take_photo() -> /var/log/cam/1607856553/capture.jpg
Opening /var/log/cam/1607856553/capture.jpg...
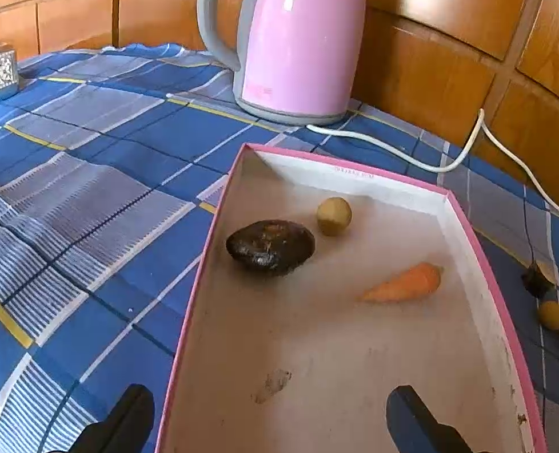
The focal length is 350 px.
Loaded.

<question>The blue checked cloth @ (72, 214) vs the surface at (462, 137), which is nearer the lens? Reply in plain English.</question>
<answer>The blue checked cloth @ (72, 214) is nearer the lens.</answer>
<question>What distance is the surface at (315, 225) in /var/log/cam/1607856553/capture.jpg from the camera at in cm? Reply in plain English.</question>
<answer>About 26.1 cm.</answer>
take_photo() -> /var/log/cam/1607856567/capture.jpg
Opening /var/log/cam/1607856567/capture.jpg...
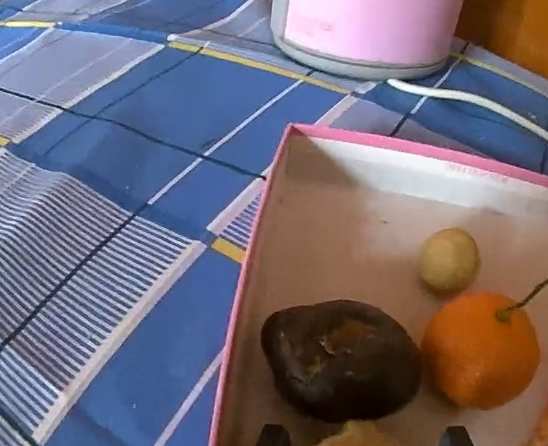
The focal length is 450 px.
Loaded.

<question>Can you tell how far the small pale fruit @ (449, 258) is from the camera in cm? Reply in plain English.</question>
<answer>Looks like 16.3 cm.</answer>
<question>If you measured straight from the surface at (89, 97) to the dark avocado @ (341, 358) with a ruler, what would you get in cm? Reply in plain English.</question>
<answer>26.8 cm</answer>
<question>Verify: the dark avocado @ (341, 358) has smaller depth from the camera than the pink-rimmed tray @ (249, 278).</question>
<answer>yes</answer>
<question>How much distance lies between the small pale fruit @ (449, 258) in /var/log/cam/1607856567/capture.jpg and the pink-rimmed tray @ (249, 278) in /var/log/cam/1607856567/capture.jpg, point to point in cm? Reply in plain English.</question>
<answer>It's about 7.9 cm.</answer>
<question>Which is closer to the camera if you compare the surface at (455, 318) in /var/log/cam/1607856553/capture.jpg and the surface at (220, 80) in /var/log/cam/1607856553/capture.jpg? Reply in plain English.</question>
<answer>The surface at (455, 318) in /var/log/cam/1607856553/capture.jpg is nearer.</answer>
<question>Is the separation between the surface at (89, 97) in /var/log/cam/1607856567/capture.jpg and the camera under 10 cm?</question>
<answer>no</answer>
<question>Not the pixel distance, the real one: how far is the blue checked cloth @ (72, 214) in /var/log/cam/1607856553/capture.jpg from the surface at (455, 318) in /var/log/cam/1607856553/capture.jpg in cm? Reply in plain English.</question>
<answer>Somewhere around 28.9 cm.</answer>
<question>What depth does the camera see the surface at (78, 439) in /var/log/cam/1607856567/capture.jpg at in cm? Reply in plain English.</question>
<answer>About 12.7 cm from the camera.</answer>
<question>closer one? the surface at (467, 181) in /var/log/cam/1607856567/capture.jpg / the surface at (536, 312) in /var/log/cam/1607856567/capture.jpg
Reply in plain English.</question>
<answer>That would be the surface at (536, 312) in /var/log/cam/1607856567/capture.jpg.</answer>
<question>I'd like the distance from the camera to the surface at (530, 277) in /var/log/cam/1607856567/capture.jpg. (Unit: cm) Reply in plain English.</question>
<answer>I'd say 18.4 cm.</answer>
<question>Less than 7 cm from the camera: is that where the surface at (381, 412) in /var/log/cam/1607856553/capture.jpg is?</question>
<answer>no</answer>
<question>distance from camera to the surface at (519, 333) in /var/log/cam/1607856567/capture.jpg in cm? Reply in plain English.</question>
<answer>12.3 cm, roughly.</answer>
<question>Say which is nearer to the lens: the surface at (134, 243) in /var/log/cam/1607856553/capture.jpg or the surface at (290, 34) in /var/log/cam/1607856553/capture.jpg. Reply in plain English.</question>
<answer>It's the surface at (134, 243) in /var/log/cam/1607856553/capture.jpg.</answer>
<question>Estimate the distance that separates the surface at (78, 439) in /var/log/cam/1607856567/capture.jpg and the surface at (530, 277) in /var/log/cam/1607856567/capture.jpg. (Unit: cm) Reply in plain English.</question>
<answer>It comes to 20.4 cm.</answer>
